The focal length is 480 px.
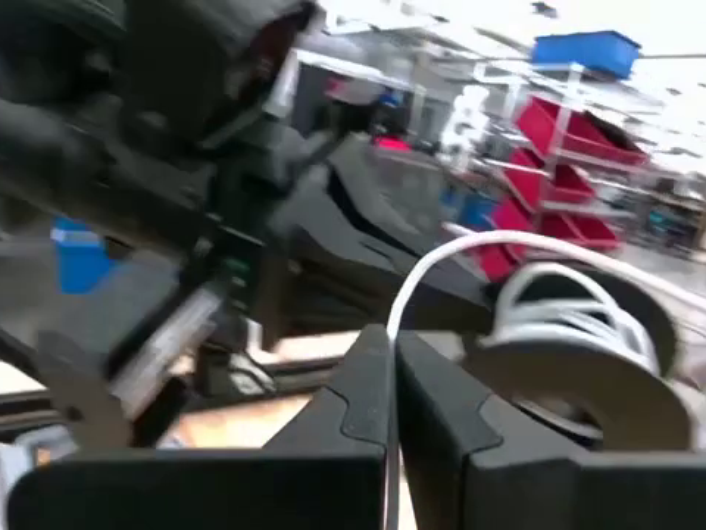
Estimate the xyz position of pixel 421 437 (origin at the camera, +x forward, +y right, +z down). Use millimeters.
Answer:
(78, 11, 29)

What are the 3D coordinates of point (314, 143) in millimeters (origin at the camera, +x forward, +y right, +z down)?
(172, -14, -44)

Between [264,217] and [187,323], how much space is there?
39 millimetres

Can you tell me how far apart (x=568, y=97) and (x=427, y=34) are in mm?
2158

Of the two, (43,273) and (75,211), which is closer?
(75,211)

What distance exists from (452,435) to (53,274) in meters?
2.917

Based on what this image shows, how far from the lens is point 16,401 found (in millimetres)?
544

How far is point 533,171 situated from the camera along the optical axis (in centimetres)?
294.0

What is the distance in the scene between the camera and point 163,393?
12.5 cm

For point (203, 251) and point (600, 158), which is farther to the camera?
point (600, 158)

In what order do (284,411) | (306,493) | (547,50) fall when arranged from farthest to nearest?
1. (547,50)
2. (284,411)
3. (306,493)

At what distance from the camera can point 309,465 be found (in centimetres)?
3.5

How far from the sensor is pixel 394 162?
2.432 meters

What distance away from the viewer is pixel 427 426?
0.075 m

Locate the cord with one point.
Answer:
(396, 312)

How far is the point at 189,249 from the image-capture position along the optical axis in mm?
151

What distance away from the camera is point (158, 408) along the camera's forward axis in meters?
0.124

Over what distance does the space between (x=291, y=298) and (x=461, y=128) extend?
3.484 metres

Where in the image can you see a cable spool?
(580,331)
